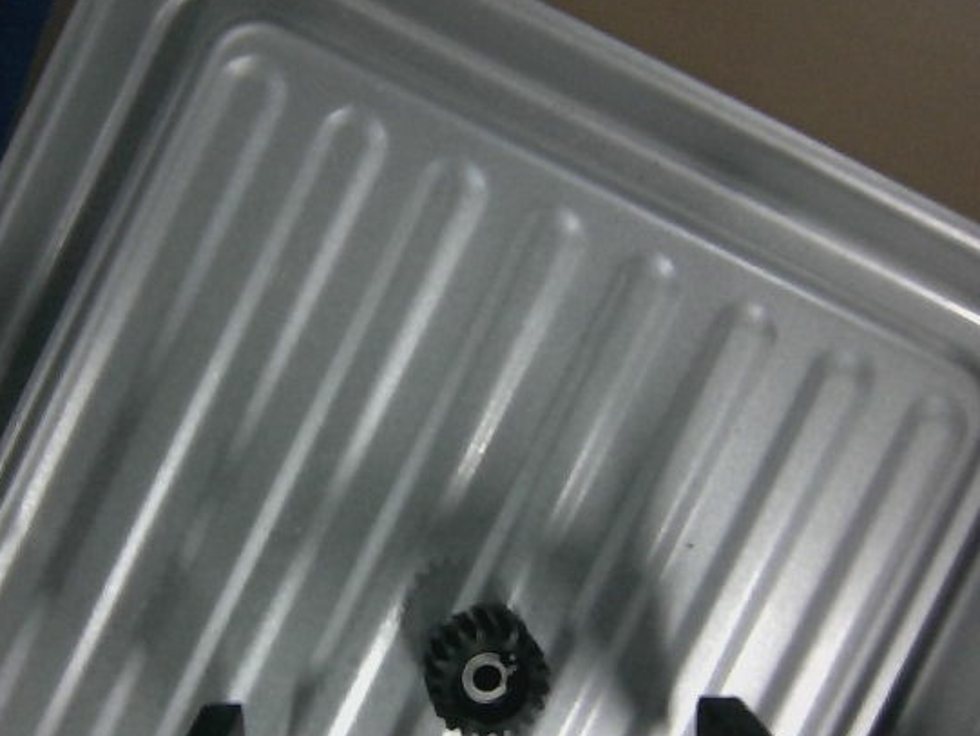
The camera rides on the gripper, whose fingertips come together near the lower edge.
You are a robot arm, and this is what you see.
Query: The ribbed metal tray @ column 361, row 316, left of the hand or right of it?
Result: Left, no doubt.
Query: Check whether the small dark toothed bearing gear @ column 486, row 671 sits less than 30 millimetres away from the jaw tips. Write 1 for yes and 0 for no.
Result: 1
